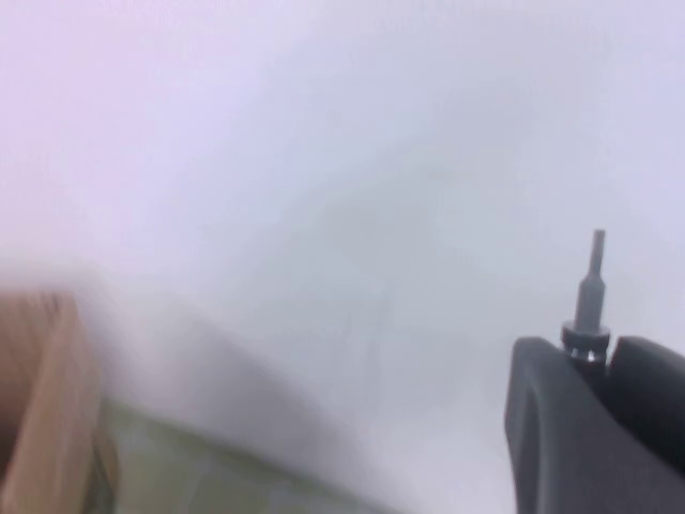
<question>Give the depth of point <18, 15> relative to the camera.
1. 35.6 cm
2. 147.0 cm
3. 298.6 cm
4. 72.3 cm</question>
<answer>1</answer>
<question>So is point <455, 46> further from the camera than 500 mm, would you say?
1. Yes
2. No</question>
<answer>2</answer>
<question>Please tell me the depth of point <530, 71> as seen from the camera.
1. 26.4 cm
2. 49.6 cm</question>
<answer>1</answer>
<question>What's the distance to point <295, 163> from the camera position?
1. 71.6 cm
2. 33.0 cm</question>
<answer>2</answer>
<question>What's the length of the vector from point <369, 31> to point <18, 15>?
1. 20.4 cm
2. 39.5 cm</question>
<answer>1</answer>
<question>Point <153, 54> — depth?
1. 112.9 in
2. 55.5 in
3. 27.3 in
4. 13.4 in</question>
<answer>4</answer>
